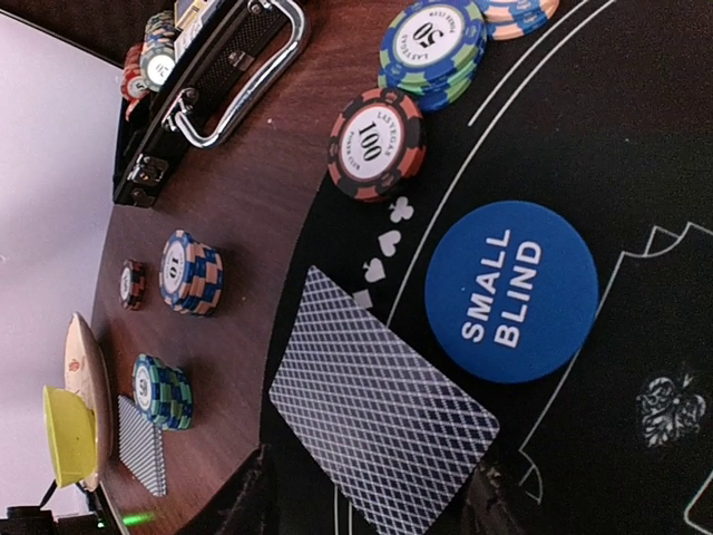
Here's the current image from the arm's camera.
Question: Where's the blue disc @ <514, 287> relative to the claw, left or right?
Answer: That's right.

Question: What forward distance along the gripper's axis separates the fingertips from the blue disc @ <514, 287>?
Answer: About 19 millimetres along the axis.

